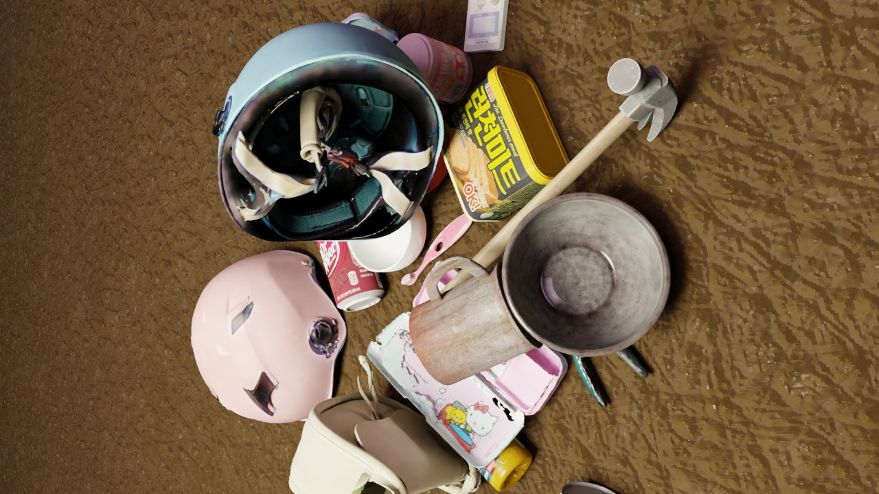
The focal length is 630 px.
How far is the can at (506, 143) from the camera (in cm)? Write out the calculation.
Endpoints: (474, 88), (524, 206)
Physical size ≈ 13.4 cm
Size in the image = √((524 - 474)² + (206 - 88)²) = 128 px
Depth = focal length · physical size / size in the image = 630 · 13.4 / 128 = 66.0 cm
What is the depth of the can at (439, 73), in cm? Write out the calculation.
Endpoints: (409, 33), (458, 100)
Physical size ≈ 9.5 cm
Size in the image = √((458 - 409)² + (100 - 33)²) = 83 px
Depth = focal length · physical size / size in the image = 630 · 9.5 / 83 = 72.1 cm
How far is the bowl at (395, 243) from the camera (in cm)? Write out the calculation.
Endpoints: (352, 257), (426, 222)
Physical size ≈ 10.1 cm
Size in the image = √((426 - 352)² + (257 - 222)²) = 82 px
Depth = focal length · physical size / size in the image = 630 · 10.1 / 82 = 77.6 cm
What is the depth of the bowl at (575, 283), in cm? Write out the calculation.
Endpoints: (501, 274), (670, 274)
Physical size ≈ 15.7 cm
Size in the image = 670 - 501 = 169 px
Depth = focal length · physical size / size in the image = 630 · 15.7 / 169 = 58.5 cm
